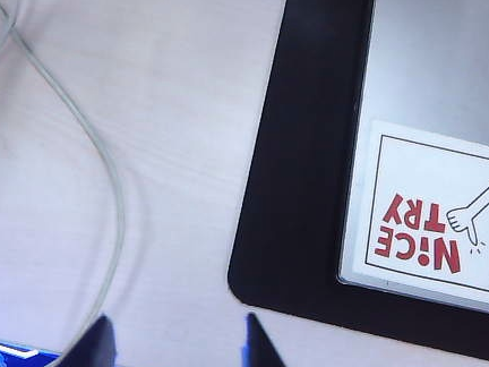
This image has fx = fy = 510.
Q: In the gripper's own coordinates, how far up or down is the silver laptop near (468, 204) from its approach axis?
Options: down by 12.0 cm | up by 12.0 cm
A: down by 12.0 cm
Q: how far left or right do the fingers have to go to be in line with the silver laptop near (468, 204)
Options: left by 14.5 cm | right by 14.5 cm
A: right by 14.5 cm
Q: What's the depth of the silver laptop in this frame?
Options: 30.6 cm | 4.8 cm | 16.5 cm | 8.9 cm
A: 30.6 cm
